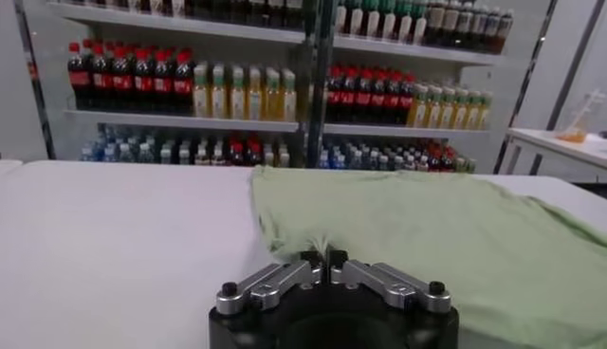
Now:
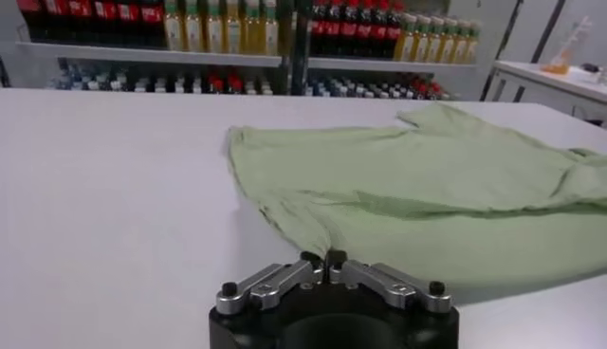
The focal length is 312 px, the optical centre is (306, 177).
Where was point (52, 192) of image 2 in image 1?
[64, 269]
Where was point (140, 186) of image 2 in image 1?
[147, 264]
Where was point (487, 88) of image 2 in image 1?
[503, 154]
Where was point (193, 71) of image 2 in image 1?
[215, 134]
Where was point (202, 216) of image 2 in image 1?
[200, 300]
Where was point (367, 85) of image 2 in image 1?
[382, 149]
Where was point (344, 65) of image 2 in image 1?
[359, 131]
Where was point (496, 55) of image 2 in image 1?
[509, 123]
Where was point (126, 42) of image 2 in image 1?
[157, 109]
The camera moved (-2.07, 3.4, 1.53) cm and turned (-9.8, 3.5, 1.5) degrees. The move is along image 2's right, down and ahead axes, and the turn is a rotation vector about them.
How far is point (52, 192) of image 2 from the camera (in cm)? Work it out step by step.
In image 1: (64, 269)
Lens distortion: small
Without the rotation = (64, 269) rotated by (9.8, -3.5, -1.5) degrees = (44, 223)
Shift in y = 223 - 192 = 31 px
Pixels from centre = 223 - 177 = 46 px
Depth = (focal length * move down - pixels from centre * move ahead) / shift = (312 * 3.4 - 46 * 1.53) / 31 = (1060.8 - 70.38) / 31 = 990.42 / 31 = 31.9 cm
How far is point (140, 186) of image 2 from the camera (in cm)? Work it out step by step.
In image 1: (147, 264)
Lens distortion: small
Without the rotation = (147, 264) rotated by (9.8, -3.5, -1.5) degrees = (130, 215)
Shift in y = 215 - 186 = 29 px
Pixels from centre = 215 - 177 = 38 px
Depth = (focal length * move down - pixels from centre * move ahead) / shift = (312 * 3.4 - 38 * 1.53) / 29 = (1060.8 - 58.14) / 29 = 1002.66 / 29 = 34.6 cm
